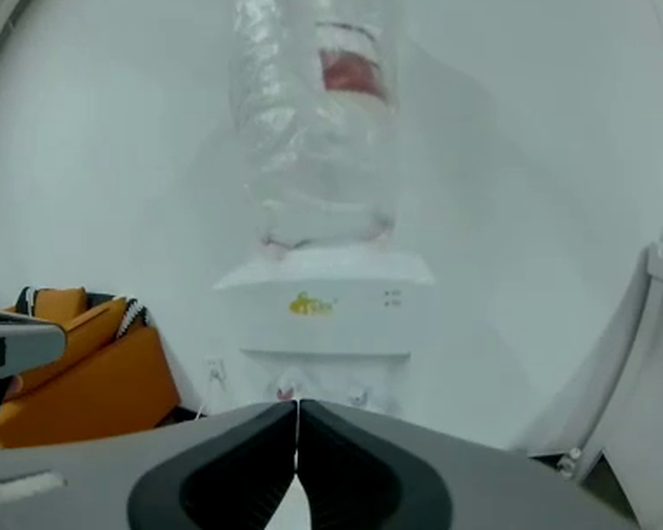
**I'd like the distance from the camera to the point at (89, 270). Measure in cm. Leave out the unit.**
93.4

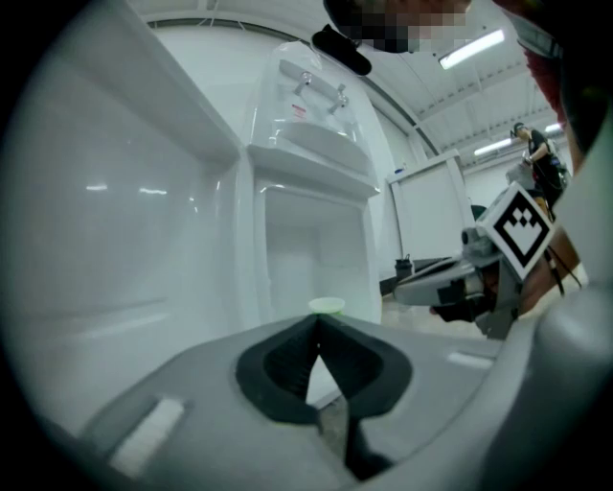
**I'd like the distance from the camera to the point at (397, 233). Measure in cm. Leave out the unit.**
93.1

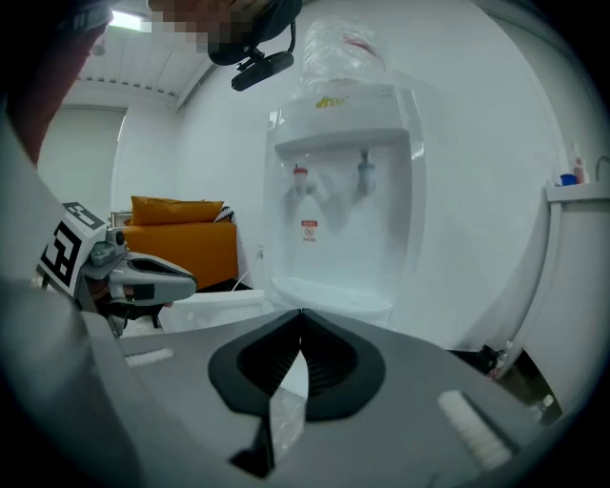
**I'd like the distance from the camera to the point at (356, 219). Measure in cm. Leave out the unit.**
24.2

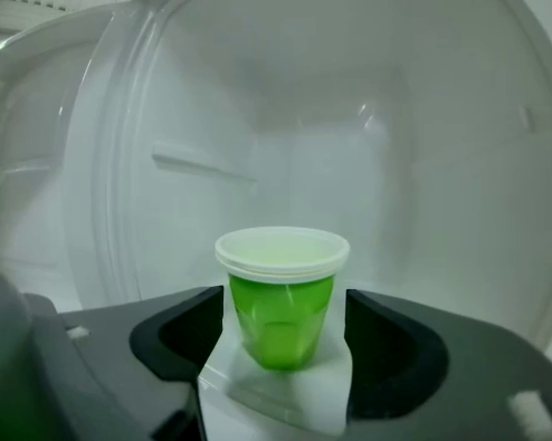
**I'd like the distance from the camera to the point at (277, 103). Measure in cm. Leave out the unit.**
19.7

